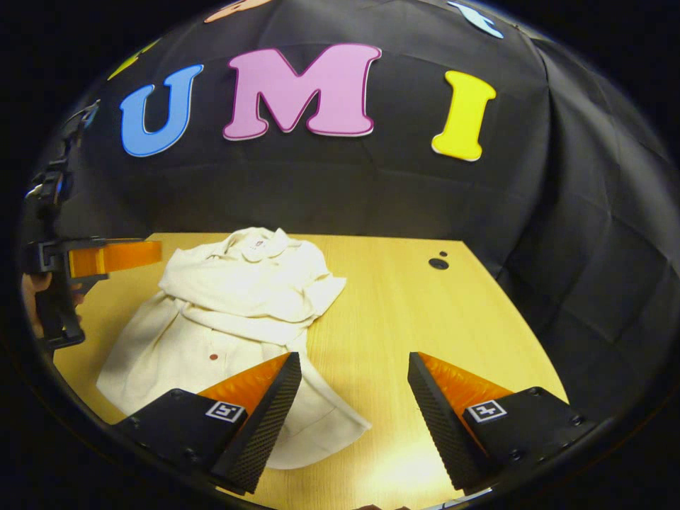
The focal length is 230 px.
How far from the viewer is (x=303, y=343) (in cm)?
31.5

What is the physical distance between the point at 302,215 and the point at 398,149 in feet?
1.078

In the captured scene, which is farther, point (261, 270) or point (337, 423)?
point (261, 270)

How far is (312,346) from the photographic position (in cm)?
32.0

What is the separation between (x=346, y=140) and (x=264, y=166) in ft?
0.704

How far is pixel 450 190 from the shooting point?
575mm

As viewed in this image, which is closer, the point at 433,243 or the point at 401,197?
the point at 401,197

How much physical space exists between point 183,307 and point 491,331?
58.0 cm

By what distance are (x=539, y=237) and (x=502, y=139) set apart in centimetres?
41.3

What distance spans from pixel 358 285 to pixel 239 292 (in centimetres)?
24.3

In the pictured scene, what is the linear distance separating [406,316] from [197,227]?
67.9 centimetres

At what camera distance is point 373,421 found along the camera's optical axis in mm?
204

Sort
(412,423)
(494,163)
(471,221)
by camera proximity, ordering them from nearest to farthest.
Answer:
(412,423)
(494,163)
(471,221)

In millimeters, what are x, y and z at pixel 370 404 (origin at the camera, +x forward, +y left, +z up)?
(229, -37, -217)

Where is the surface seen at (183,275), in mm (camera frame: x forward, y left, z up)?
(392, 331, -45)

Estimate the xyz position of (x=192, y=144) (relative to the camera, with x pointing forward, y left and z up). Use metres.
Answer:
(0.431, 0.390, 0.327)

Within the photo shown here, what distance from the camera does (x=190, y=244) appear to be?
23.58 inches

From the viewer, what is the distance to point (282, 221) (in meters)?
0.638

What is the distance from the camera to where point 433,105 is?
1.330 feet

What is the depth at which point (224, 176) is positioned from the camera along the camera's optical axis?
516mm

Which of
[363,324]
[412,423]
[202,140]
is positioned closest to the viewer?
[412,423]

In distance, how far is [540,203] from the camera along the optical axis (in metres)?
0.552

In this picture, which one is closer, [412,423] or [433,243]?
[412,423]
